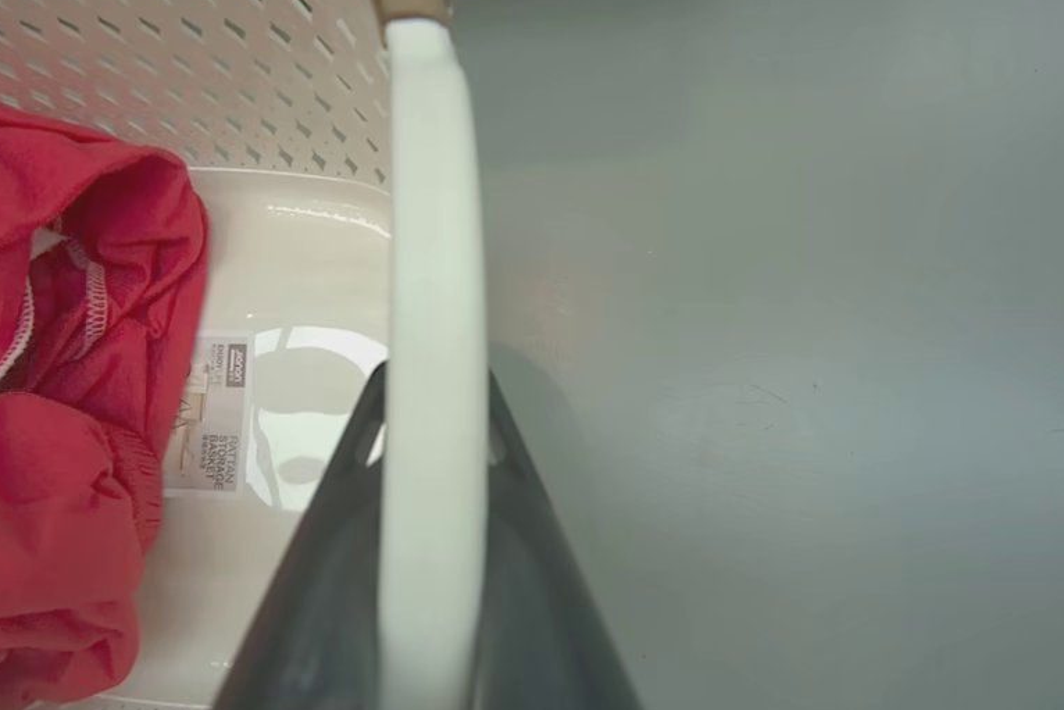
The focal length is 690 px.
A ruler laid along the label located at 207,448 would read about 0.049 metres.
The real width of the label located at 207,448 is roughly 0.022 metres.
